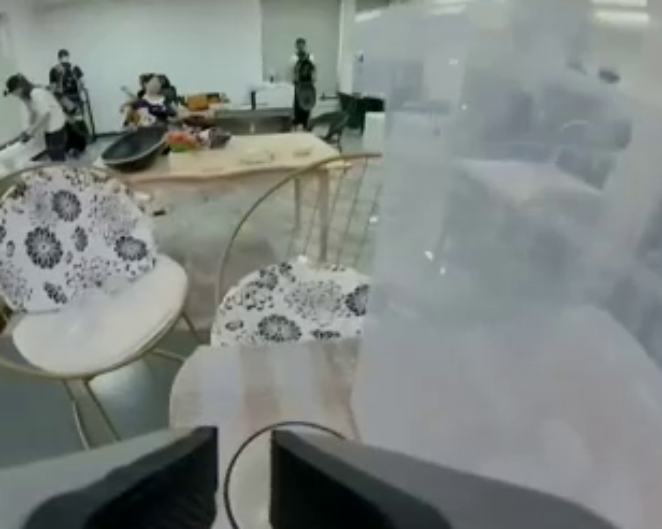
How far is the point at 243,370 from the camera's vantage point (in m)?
0.30

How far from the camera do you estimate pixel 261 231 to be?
248.1 centimetres

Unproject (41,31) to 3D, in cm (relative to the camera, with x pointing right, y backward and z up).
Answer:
(-445.1, -327.6, 401.9)

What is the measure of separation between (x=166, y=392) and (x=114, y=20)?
5.93 m

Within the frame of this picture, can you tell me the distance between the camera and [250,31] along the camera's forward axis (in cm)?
456.1

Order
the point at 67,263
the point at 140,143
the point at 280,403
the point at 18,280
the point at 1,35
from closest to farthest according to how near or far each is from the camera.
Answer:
the point at 280,403 → the point at 18,280 → the point at 67,263 → the point at 140,143 → the point at 1,35

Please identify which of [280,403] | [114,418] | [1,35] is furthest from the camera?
[1,35]

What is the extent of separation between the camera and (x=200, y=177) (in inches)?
53.39

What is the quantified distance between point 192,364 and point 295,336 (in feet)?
1.08

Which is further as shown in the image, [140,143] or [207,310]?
[207,310]

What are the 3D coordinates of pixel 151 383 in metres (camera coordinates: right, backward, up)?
(-0.570, -0.907, -0.399)

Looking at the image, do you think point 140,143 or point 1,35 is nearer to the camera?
point 140,143

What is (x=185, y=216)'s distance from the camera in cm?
247.3

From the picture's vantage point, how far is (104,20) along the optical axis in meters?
3.66

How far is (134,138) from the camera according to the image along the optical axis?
1428 mm

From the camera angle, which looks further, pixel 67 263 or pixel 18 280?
pixel 67 263

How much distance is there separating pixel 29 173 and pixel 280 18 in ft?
18.26

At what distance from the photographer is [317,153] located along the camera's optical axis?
1.74 m

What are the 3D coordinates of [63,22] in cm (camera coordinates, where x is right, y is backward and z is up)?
(-407.2, -339.5, 412.2)

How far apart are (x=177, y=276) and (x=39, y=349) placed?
0.33 meters

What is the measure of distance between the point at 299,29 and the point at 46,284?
581.6 centimetres

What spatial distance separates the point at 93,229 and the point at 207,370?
58.6cm

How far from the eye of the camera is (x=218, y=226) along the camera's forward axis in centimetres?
242.4
